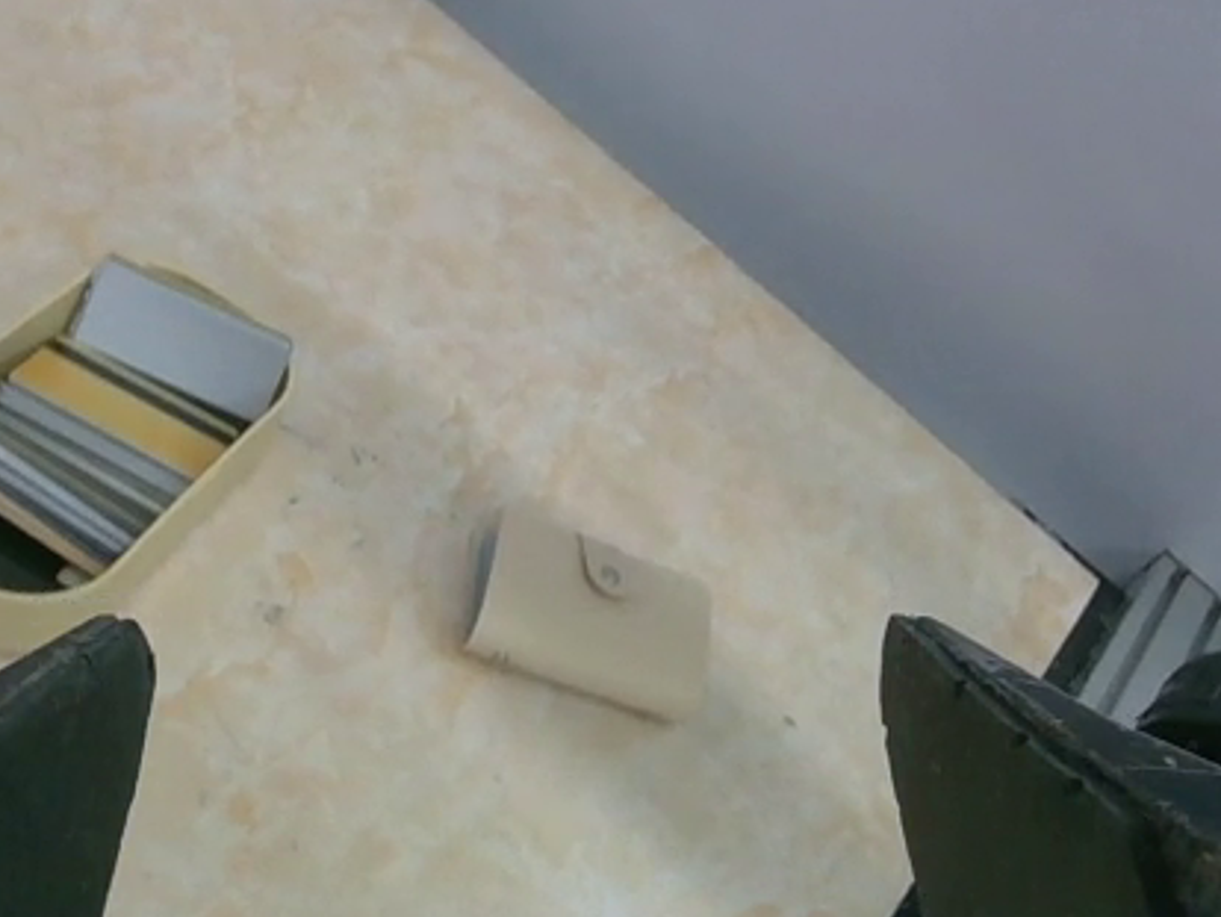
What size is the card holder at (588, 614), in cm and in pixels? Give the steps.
Physical size ≈ 11.0 cm
Edge pixels: (477, 571), (706, 649)
Size in the image = √((706 − 477)² + (649 − 571)²) = 242 px
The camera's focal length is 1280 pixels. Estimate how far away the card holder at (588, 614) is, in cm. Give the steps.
Depth = focal length × physical size ÷ size in the image = 1280 × 11.0 ÷ 242 = 58.2 cm
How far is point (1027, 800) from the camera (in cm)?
10.6
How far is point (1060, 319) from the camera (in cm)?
80.3
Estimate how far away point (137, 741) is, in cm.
14.5
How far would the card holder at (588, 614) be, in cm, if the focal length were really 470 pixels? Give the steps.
Depth = focal length × physical size ÷ size in the image = 470 × 11.0 ÷ 242 = 21.4 cm
